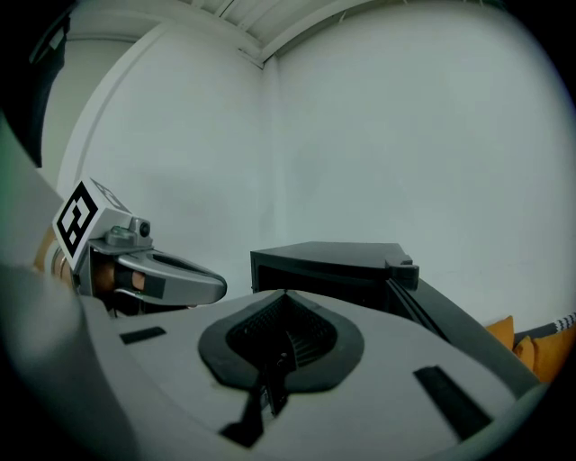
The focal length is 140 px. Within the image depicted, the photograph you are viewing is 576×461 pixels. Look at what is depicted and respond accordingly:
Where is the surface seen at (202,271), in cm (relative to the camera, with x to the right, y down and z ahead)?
(-9.2, 5.0, 13.2)

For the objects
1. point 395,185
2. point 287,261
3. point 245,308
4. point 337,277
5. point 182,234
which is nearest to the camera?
point 245,308

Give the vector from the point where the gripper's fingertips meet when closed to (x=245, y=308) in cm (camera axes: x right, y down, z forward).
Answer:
(-1.9, -0.3, -3.3)

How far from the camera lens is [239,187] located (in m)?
0.744

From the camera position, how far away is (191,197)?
55.0 centimetres

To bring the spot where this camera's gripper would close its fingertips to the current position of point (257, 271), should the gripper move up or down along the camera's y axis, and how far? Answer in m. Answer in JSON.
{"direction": "down", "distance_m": 0.077}

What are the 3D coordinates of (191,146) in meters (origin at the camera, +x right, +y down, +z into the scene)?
(-0.472, -0.393, 0.531)

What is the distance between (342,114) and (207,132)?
2.290 feet

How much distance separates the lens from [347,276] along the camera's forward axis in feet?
0.710

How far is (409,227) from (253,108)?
117.5cm

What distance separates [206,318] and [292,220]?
67.5cm

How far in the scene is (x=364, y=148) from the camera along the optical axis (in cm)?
47.6

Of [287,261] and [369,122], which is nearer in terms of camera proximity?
[287,261]

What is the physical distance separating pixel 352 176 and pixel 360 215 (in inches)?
6.74

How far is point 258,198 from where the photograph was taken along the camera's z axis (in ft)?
2.722

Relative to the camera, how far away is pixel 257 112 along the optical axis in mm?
828

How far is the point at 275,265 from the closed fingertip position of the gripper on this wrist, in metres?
0.226

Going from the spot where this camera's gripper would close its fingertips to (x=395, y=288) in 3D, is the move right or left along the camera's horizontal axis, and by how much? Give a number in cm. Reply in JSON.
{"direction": "right", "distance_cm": 14.5}

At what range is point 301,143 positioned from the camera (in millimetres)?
671

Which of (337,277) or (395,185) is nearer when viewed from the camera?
(337,277)

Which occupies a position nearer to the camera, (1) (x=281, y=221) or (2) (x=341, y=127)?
(2) (x=341, y=127)

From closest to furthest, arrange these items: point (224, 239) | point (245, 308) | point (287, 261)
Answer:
point (245, 308) → point (287, 261) → point (224, 239)

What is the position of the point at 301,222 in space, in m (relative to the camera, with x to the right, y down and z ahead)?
(0.072, -0.017, 0.692)

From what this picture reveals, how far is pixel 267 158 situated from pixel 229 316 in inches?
33.91

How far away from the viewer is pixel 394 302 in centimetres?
13.1

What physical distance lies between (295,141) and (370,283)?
2.510 feet

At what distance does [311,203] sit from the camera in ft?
2.137
